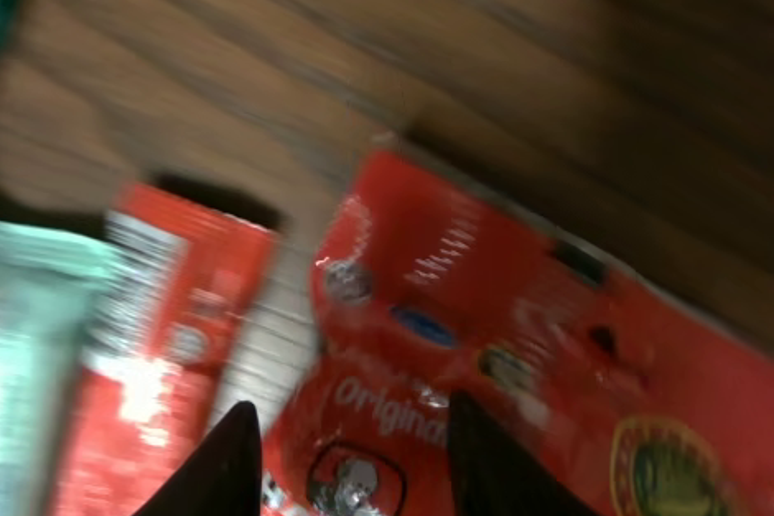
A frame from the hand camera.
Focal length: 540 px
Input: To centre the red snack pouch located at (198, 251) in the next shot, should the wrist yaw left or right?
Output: left
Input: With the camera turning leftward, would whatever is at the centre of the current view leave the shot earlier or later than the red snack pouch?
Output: earlier
